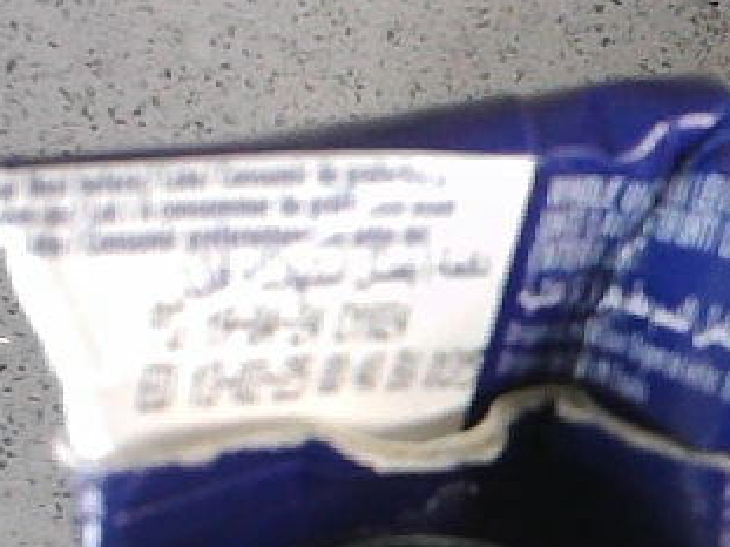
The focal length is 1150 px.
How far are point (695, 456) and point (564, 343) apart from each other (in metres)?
0.012

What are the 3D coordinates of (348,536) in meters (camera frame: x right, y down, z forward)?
(-0.001, 0.019, 0.084)

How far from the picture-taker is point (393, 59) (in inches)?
11.96

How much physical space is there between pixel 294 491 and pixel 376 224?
0.020 m

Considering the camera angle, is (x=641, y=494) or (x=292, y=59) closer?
(x=641, y=494)

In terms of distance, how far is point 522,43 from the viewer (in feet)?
1.012

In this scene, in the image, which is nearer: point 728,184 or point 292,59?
point 728,184

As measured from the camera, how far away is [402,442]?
82 millimetres

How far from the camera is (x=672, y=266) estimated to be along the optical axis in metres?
0.079

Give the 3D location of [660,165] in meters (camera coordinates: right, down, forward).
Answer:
(0.020, -0.007, 0.077)

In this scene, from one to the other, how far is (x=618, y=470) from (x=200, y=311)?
3.4cm

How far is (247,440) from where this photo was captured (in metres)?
0.076

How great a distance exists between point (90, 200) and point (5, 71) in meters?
0.239

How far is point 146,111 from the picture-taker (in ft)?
0.963

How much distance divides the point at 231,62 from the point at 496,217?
232mm

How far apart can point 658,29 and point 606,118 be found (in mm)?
251

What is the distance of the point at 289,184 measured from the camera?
2.78 inches

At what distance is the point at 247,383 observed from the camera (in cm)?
7.6

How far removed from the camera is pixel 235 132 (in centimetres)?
29.7

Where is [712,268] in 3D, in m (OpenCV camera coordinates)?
(0.024, 0.000, 0.077)
